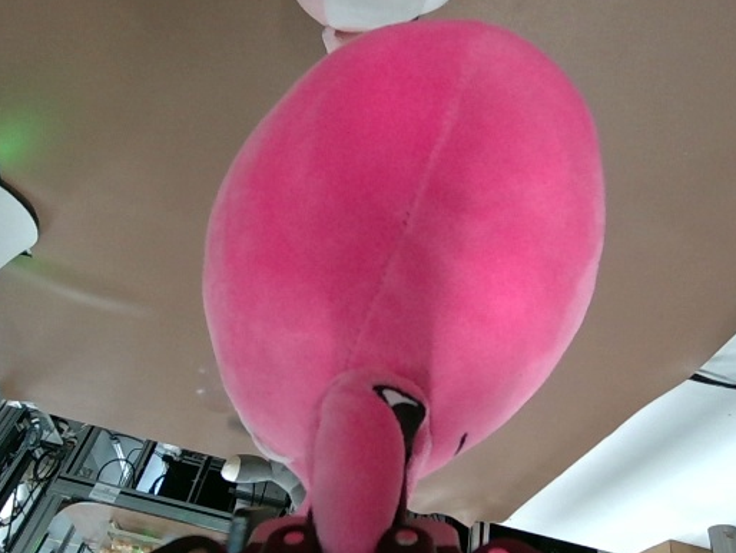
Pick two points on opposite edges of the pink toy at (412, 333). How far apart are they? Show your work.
Physical size ≈ 12.5 cm
Edge pixels: (216, 203), (520, 405)
Size in pixels = √((520 - 216)² + (405 - 203)²) = 365 px
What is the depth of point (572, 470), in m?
1.116
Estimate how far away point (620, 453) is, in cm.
102.9
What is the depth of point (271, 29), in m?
0.490
